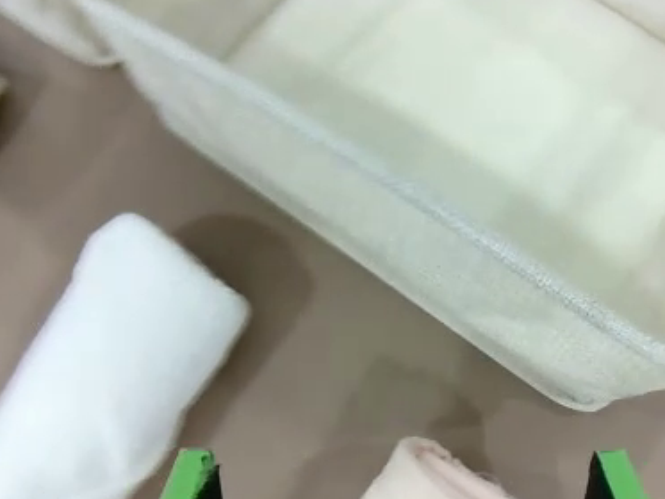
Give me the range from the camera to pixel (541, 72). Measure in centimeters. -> Approx. 32.0 centimeters
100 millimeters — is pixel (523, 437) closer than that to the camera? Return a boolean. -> False
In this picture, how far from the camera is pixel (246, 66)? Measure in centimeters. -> Approx. 33.6 centimeters
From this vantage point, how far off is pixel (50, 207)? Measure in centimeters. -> Approx. 34.0 centimeters
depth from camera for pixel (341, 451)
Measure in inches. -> Approx. 11.5 inches
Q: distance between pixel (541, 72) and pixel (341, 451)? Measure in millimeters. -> Approx. 217 millimeters
